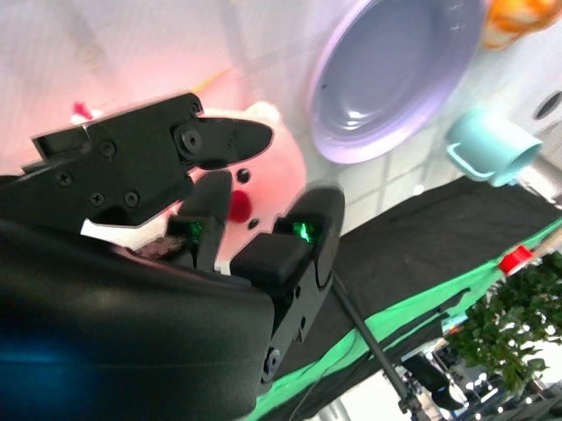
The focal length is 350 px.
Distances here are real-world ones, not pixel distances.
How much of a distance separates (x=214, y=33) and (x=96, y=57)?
0.078m

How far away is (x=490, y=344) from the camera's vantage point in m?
3.073

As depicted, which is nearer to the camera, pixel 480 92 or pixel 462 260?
pixel 480 92

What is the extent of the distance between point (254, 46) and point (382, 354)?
69.5 centimetres

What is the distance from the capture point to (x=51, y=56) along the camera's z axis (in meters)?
0.195

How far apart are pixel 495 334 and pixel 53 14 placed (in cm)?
367.9

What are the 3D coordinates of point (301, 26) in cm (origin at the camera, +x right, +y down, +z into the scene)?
(1.4, -14.5, 26.7)

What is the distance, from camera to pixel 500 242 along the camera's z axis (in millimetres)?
865

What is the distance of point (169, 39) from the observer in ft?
0.734

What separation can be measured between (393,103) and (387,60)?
0.186ft

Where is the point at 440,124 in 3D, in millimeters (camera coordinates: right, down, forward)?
(209, -119, 459)

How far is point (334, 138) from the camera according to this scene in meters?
0.357

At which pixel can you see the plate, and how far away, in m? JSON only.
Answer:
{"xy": [395, 79], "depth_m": 0.353}

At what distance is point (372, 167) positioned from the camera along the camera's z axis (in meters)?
0.459

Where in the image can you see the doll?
(273, 158)

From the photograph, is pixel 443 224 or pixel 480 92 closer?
pixel 480 92

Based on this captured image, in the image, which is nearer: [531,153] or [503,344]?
[531,153]

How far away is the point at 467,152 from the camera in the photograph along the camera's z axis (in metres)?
0.455

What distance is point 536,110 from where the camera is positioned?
566 millimetres
